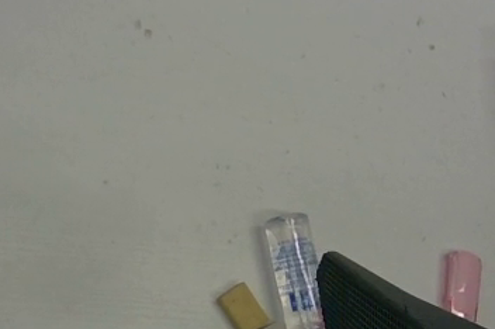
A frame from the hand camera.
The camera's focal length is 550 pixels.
### Relative to my gripper, is the pink eraser at x=460, y=263 on the left or the right?
That's right.

### The pink eraser at x=460, y=263: how far in front of the fingers, along the direction the hand points? (Unit: centimetres) No need to be exact.
Around 16 centimetres to go.

